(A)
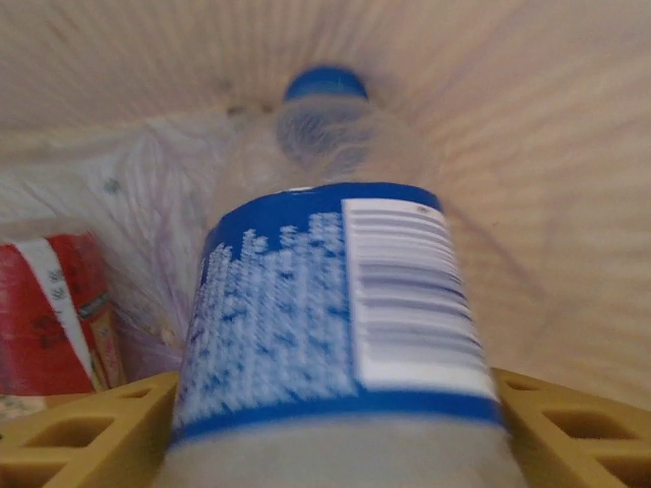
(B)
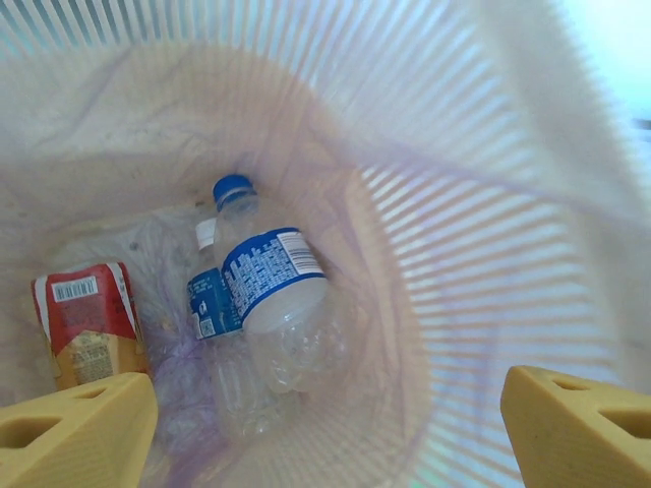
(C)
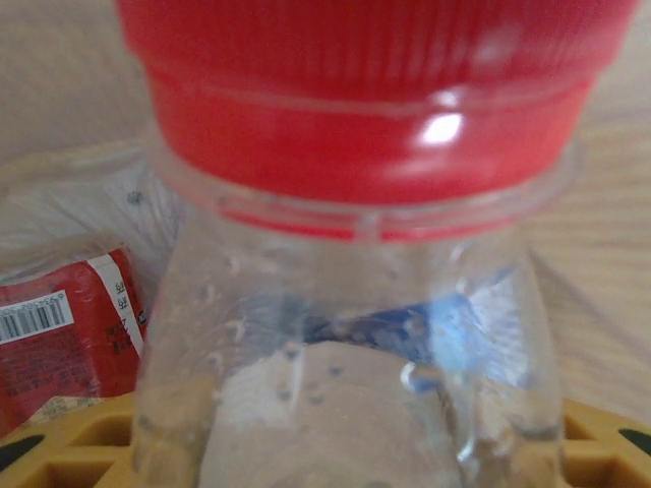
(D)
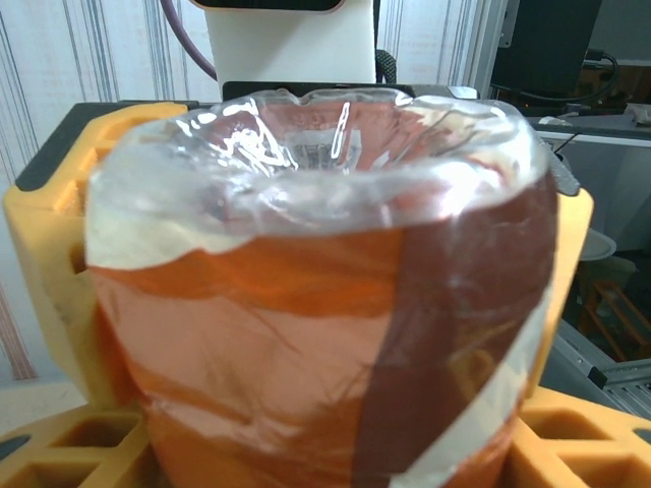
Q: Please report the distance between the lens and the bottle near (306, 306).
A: 4.8 cm
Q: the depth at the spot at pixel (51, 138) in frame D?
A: 8.2 cm
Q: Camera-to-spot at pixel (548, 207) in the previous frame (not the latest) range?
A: 27.4 cm
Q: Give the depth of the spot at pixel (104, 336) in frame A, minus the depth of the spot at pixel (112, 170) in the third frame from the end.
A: -10.2 cm
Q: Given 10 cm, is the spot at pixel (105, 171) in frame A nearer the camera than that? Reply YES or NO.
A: NO
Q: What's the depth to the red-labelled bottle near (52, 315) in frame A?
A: 12.8 cm
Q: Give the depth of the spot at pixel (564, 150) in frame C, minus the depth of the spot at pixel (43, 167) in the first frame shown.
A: 10.2 cm
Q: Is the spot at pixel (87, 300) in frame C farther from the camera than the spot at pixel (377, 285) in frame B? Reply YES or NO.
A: NO
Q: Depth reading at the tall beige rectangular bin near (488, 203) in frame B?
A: 11.8 cm
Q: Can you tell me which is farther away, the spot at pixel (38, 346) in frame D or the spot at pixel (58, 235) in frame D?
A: the spot at pixel (38, 346) in frame D
